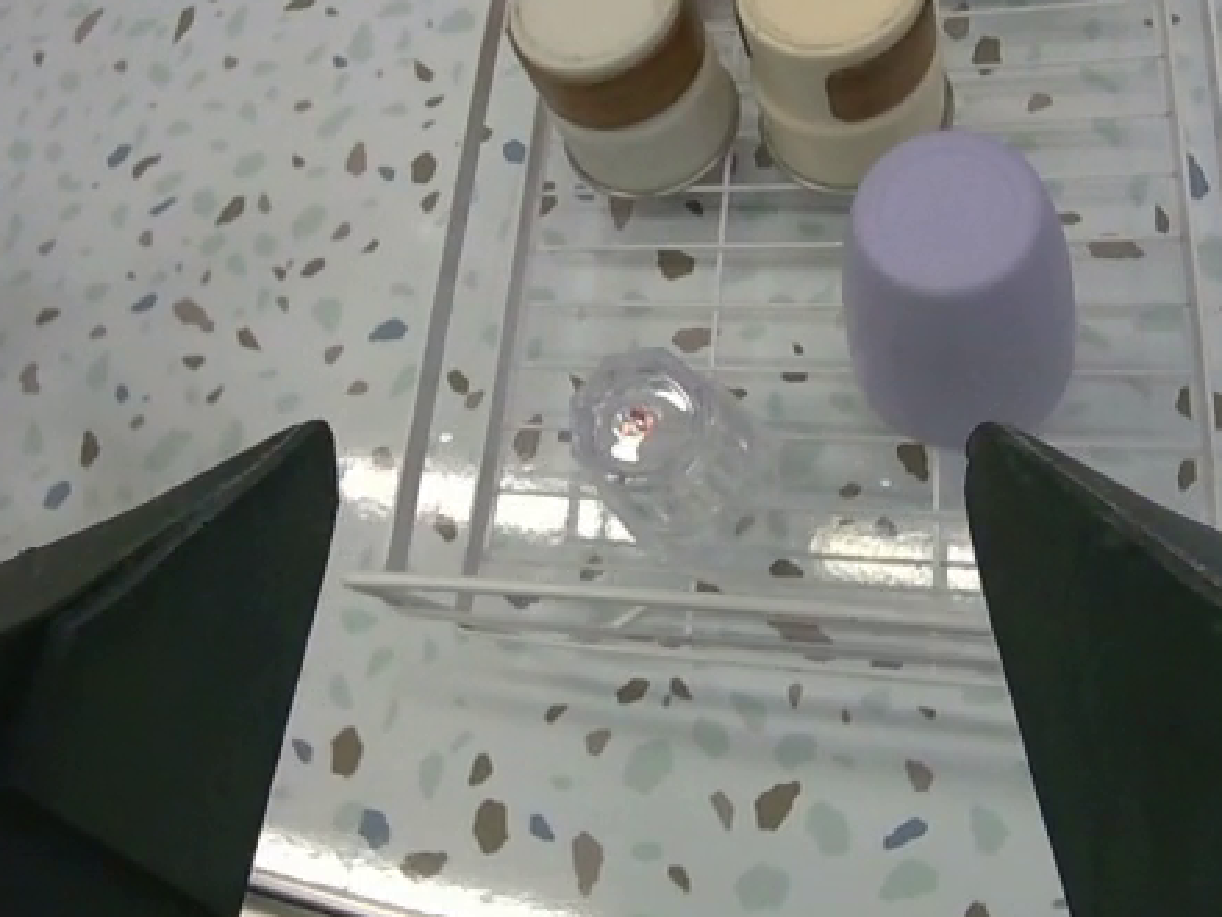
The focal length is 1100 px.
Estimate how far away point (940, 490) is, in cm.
42.2
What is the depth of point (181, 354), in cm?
54.6
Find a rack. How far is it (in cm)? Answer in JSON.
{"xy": [1076, 51], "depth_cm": 47.9}
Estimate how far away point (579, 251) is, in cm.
50.7
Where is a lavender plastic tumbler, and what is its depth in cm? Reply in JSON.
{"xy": [959, 276], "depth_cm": 29.2}
